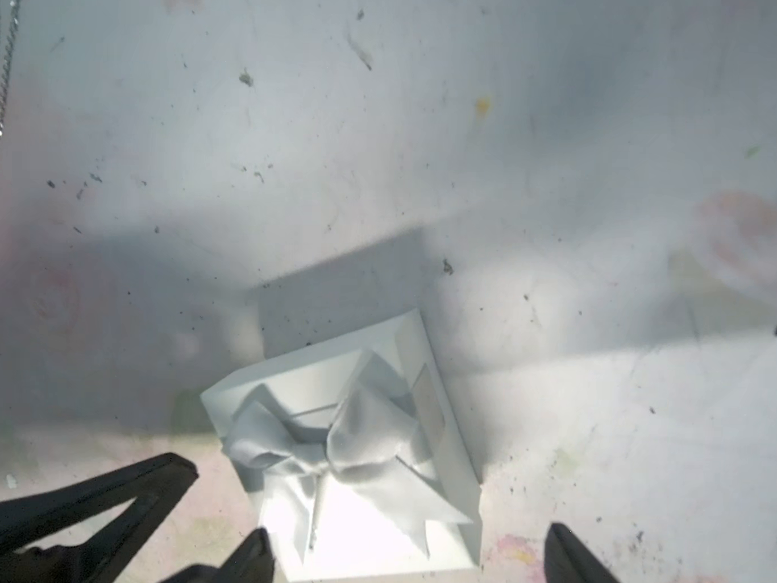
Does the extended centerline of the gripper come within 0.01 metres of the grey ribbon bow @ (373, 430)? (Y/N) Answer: N
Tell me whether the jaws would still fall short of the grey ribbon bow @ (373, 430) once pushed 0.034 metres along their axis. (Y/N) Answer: N
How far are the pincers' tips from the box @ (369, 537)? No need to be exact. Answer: Roughly 2 centimetres
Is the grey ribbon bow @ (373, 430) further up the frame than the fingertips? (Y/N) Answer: Y
